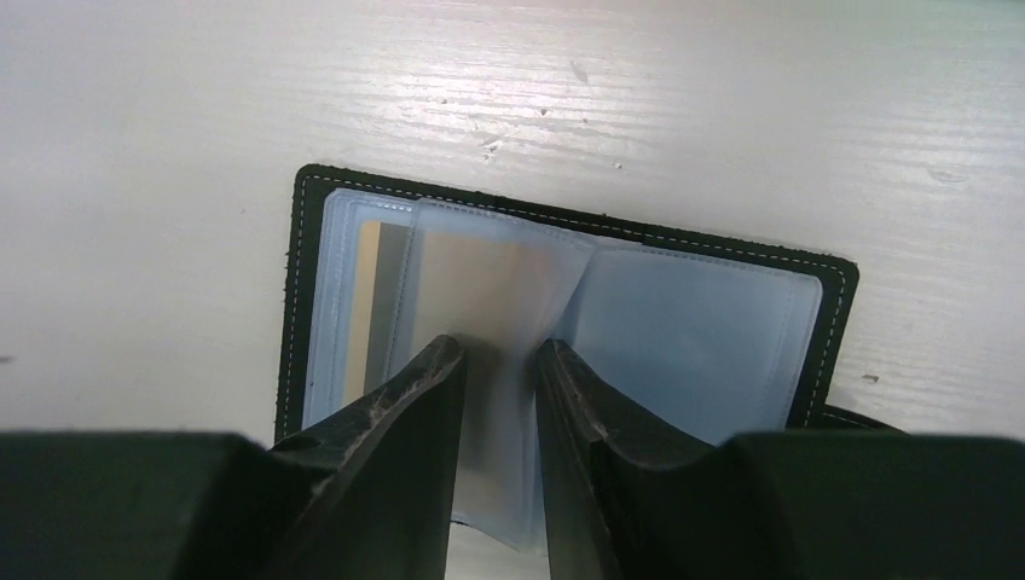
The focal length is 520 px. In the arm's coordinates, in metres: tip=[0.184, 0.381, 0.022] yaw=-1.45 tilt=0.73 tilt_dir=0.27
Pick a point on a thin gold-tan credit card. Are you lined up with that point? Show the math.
Thin gold-tan credit card: at (363, 302)
Where the gripper would land if lowered straight down: (502, 346)
Gap right in the picture: about -0.043 m
Gap up in the picture: about 0.012 m
Picture right, in the arm's axes = (cos(yaw), sin(yaw)) = (cos(-1.45), sin(-1.45)) = (0.121, -0.993)
Picture up, in the arm's axes = (-sin(yaw), cos(yaw)) = (0.993, 0.121)
Move = gap right * picture right + gap up * picture up = -0.043 * (0.121, -0.993) + 0.012 * (0.993, 0.121) = (0.007, 0.044) m
Goal = tip + move = (0.184, 0.381) + (0.007, 0.044) = (0.191, 0.425) m
Distance to move = sqrt(0.007^2 + 0.044^2) = 0.045 m
Lined up (within 0.02 m)? 0.045 >= 0.02, so no
